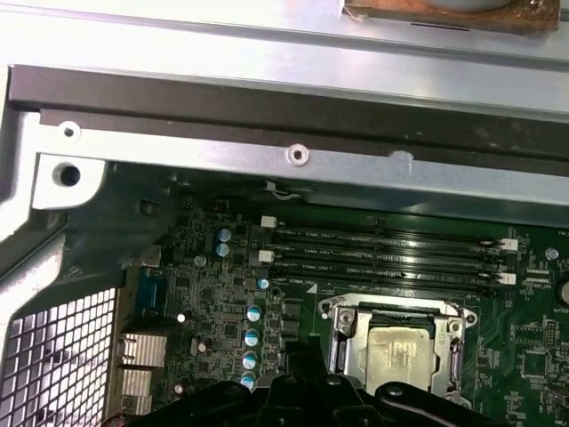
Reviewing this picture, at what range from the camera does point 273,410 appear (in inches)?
3.72

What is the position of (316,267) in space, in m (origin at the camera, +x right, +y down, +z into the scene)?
(0.021, 0.032, 0.223)

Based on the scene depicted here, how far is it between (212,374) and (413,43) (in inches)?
10.59

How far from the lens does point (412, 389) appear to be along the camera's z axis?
10.9 centimetres

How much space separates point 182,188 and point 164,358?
94 millimetres

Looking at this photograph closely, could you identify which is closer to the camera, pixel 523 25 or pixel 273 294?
pixel 273 294

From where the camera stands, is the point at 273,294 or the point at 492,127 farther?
the point at 273,294

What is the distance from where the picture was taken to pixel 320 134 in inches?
3.04

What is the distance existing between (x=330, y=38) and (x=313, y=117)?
0.213 metres

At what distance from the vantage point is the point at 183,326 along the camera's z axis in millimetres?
220

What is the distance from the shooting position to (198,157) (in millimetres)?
77

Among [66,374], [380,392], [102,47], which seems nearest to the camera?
[380,392]

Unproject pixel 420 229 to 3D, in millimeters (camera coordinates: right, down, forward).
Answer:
(88, 8, 226)

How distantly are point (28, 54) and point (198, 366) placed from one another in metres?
0.246

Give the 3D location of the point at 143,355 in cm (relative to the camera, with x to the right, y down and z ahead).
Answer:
(-7.5, 7.5, 18.9)

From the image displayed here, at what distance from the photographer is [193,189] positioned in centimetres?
18.6

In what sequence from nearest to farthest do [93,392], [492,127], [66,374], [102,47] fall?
[492,127]
[66,374]
[93,392]
[102,47]

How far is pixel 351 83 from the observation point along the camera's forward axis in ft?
0.842

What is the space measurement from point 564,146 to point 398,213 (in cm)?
14.9

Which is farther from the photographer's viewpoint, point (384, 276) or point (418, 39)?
point (418, 39)

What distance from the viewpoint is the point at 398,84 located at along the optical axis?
0.258 m

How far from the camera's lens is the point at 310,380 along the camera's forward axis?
0.381 ft

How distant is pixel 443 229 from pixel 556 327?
9.9 centimetres
